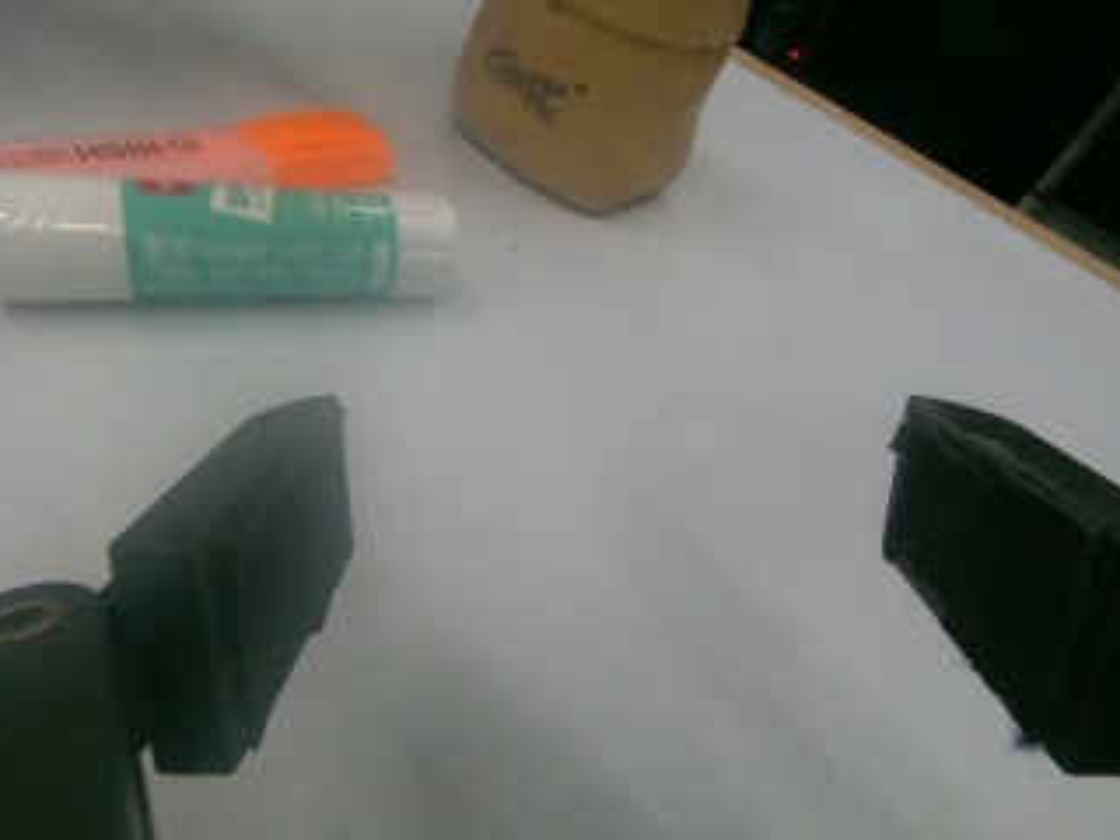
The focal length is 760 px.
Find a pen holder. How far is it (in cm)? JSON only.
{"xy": [589, 75], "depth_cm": 22.3}
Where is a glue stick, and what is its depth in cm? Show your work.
Location: (78, 236)
Opposite edges: (213, 187), (213, 299)
Apparent span = 299 - 187 = 112 px
True span: about 2.4 cm
Depth = focal length * true span / apparent span = 760 * 2.4 / 112 = 16.3 cm
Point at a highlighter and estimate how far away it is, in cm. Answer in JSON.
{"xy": [309, 148], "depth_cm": 21.0}
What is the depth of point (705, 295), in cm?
24.0
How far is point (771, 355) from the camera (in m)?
0.228
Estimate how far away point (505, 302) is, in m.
0.207
